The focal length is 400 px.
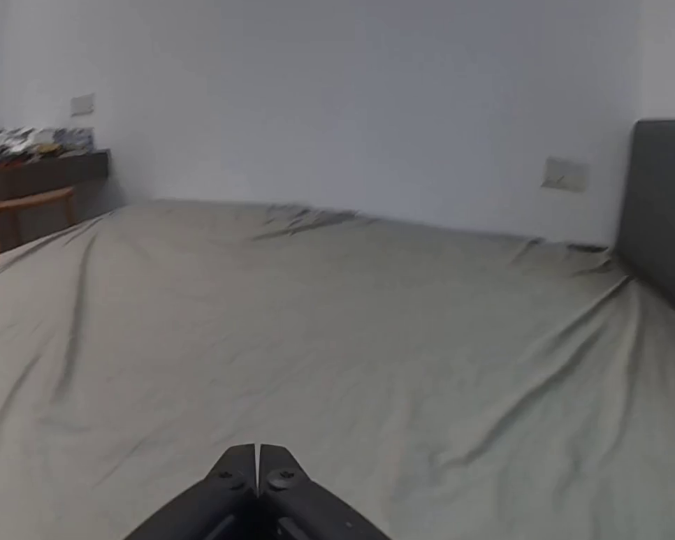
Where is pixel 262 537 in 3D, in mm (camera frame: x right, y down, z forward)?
(-15, 63, 79)

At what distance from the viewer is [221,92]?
4.813 ft

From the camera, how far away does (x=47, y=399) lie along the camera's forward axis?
410mm

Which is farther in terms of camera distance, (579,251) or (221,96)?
(221,96)

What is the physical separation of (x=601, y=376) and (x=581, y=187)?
3.198 ft

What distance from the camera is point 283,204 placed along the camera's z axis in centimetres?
157.4

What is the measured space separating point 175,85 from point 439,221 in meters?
1.23

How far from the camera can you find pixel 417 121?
1.36m

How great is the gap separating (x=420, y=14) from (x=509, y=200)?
73.5cm

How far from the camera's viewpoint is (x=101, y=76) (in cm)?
153.9

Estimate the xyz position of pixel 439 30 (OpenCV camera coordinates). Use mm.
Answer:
(394, -839, 1231)

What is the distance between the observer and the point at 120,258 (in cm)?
93.7

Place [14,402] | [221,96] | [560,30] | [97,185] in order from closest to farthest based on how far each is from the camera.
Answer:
[14,402] < [560,30] < [221,96] < [97,185]

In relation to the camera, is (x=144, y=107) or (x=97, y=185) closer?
(x=144, y=107)

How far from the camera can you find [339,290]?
84.0 centimetres

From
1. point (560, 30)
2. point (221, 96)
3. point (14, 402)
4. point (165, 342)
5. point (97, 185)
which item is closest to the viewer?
point (14, 402)

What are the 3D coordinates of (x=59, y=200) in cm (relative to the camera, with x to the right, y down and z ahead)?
(-110.1, -29.2, 130.3)

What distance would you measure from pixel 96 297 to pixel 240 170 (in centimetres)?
98.4

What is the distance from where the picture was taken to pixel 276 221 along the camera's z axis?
1.36 metres

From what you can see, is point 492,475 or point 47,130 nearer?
point 492,475

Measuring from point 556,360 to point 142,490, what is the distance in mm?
650

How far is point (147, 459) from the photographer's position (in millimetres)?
362

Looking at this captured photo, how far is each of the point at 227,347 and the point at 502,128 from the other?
1.22 metres
